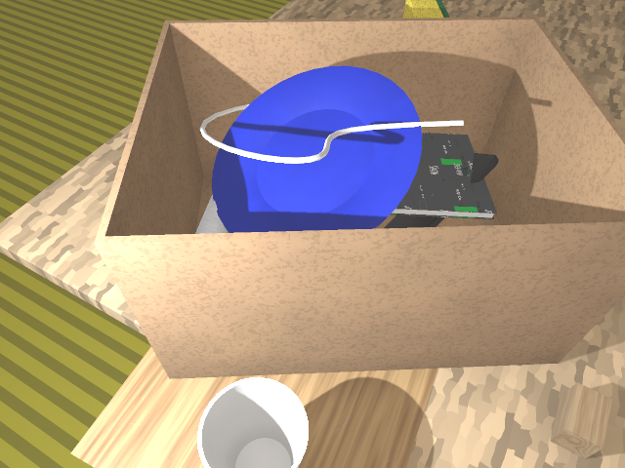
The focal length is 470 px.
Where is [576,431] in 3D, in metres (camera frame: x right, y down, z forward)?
(0.232, 0.174, 0.412)

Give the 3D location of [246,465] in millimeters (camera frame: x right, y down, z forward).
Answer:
(-59, 207, 419)

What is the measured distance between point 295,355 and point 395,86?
0.872 ft

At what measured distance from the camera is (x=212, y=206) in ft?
1.452

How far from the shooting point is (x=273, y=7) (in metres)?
2.551

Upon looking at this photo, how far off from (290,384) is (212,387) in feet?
0.255

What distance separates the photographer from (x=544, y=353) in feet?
1.535

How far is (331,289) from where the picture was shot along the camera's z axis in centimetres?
35.8

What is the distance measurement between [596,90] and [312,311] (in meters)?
0.722

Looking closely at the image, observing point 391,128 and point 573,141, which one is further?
point 573,141

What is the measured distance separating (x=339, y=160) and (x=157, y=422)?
301mm

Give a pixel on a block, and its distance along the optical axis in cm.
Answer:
(581, 420), 41.8 cm

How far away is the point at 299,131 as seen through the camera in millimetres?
456

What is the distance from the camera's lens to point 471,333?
1.402 ft

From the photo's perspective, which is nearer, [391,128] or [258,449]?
[391,128]

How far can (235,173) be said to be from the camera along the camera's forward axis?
455 mm

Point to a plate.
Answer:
(331, 182)

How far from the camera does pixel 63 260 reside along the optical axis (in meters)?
0.566
